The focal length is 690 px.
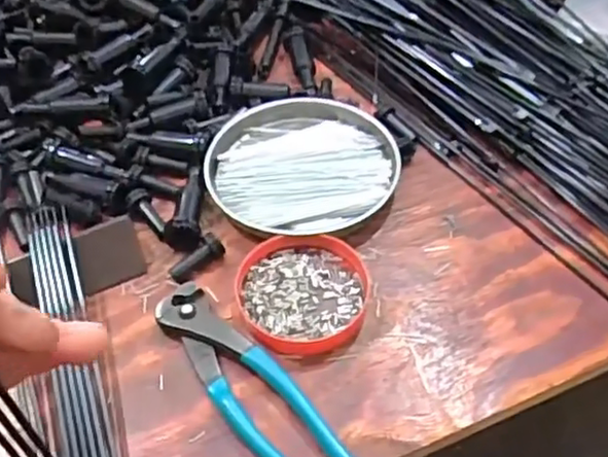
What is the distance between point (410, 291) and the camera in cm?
43.3

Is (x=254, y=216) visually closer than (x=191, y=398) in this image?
No

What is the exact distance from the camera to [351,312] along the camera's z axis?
416mm

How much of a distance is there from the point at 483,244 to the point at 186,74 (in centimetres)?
27.2

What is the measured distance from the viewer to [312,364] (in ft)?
1.30

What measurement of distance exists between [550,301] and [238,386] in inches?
7.70

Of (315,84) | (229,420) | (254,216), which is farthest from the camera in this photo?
(315,84)

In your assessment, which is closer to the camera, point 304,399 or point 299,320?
point 304,399

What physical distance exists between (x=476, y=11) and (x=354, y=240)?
243 mm

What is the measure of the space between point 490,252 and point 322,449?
0.571ft

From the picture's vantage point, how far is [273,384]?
38.1 cm

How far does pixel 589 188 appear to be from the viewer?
480mm

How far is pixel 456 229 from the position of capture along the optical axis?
0.46 m

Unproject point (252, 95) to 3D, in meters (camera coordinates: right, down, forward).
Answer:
(-0.040, -0.103, 0.532)

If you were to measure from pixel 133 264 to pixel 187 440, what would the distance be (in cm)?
12.9

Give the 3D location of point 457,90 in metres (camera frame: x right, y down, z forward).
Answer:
(0.118, -0.106, 0.531)

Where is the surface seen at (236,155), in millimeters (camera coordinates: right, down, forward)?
(-50, -54, 509)

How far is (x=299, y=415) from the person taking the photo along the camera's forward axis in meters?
0.37

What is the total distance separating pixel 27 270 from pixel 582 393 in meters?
0.96

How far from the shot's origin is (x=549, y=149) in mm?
491

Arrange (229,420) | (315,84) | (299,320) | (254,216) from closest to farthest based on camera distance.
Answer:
(229,420), (299,320), (254,216), (315,84)

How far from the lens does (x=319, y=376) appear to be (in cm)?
39.1

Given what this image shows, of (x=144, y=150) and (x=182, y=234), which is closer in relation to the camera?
(x=182, y=234)
